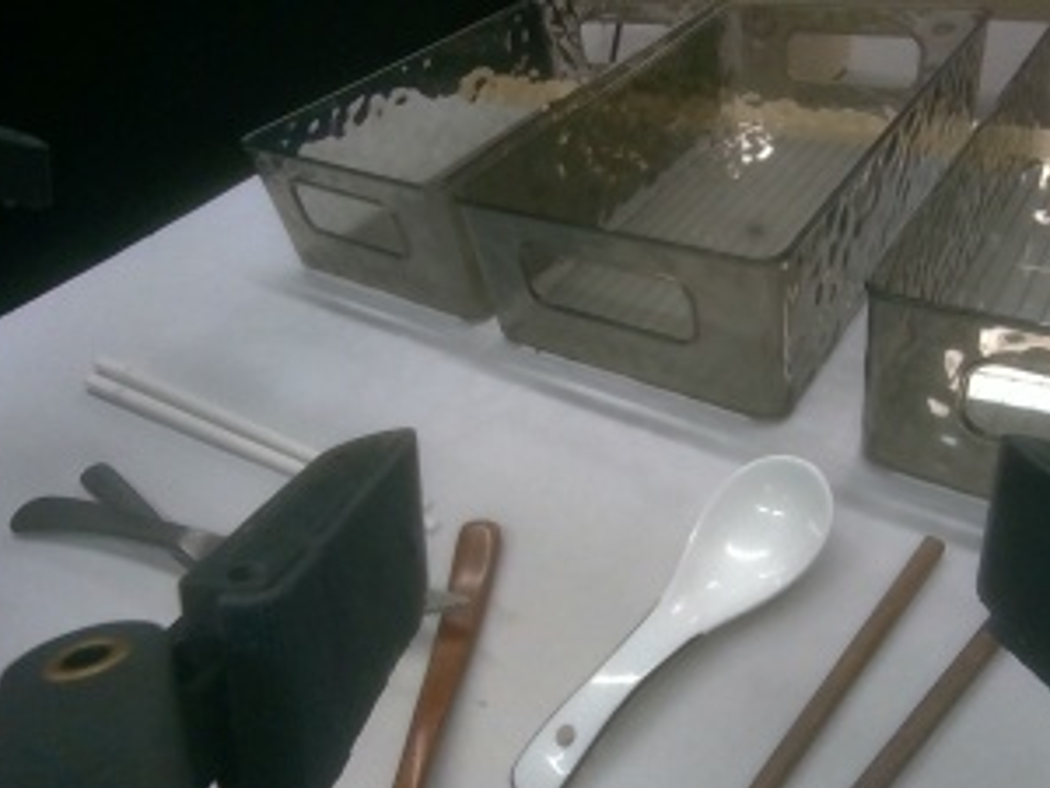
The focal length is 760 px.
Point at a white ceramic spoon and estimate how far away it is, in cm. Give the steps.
Location: (761, 534)
Opposite edges: (511, 778), (818, 471)
Size in the image = √((818 - 511)² + (778 - 471)²) = 434 px
Physical size ≈ 13.8 cm
Depth = focal length · physical size / size in the image = 760 · 13.8 / 434 = 24.2 cm
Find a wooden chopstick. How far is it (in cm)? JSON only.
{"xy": [918, 569], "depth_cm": 24.5}
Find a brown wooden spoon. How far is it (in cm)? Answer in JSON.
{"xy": [477, 551], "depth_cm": 27.2}
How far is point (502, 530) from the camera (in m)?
0.29
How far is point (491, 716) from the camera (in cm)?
23.4
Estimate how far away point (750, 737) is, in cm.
21.8
